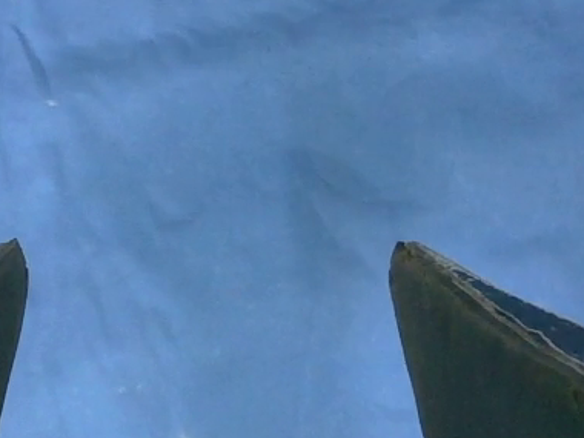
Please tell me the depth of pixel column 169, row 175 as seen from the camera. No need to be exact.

11 in

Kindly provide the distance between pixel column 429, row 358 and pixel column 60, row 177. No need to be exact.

8 in

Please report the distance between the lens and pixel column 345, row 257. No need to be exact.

11 in

